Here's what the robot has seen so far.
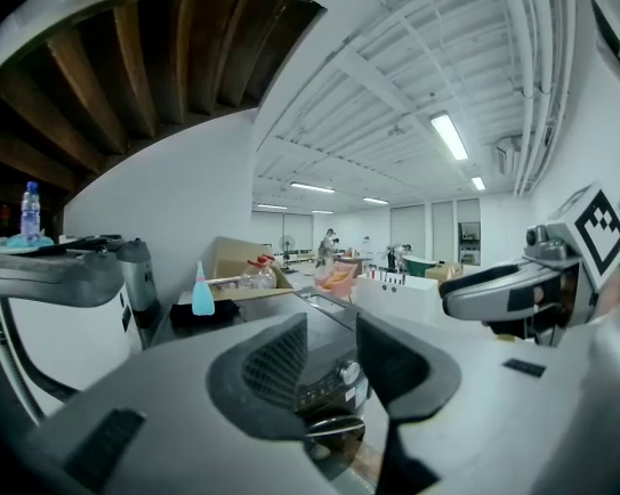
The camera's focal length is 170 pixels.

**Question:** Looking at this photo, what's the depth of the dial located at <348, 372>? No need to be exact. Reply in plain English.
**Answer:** The dial located at <348, 372> sits about 0.4 m away.

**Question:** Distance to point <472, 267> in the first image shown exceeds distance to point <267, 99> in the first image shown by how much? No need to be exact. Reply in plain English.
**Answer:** Around 2.8 m deeper.

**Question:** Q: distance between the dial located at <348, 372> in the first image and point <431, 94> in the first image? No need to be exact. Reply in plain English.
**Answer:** It comes to 2.3 m.

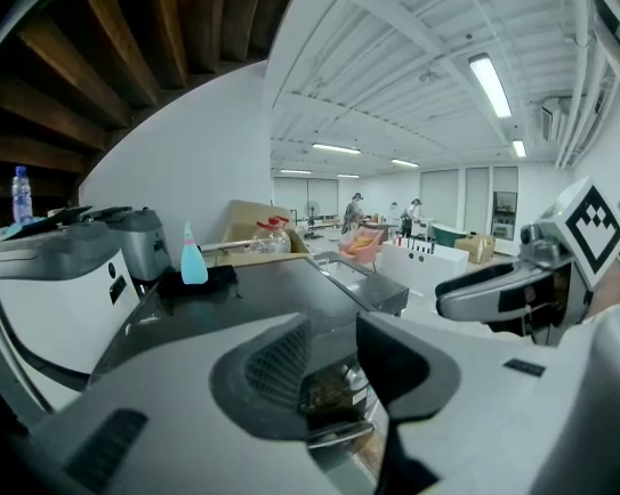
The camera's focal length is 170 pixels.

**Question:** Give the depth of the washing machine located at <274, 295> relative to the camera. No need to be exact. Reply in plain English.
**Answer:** Its depth is about 0.5 m.

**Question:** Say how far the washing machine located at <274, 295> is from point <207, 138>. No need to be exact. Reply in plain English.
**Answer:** About 1.5 m, straight-line.

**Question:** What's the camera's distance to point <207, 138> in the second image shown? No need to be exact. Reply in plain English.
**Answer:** Its depth is about 1.2 m.

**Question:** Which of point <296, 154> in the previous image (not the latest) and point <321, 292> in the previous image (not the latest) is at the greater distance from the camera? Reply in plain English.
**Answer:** Point <296, 154> in the previous image (not the latest) is more distant.

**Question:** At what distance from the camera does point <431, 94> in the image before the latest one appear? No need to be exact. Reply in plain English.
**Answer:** Its depth is about 1.1 m.

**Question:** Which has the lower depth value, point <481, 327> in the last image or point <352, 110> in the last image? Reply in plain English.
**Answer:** Point <481, 327> in the last image is nearer the lens.

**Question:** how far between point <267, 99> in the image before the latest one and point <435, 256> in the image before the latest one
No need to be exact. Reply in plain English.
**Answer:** approx 6.0 m

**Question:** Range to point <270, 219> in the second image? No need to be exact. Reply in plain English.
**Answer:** The depth is 1.0 m.

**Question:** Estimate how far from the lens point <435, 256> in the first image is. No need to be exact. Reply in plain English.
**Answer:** Depth: 4.8 m.

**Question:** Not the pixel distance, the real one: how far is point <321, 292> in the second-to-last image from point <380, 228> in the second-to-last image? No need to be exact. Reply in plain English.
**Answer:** That's roughly 4.5 m.

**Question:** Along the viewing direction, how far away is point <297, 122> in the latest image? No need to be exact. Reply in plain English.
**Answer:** About 2.8 m.

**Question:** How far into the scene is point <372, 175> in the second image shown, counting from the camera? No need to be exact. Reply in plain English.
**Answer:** 5.6 m from the camera.

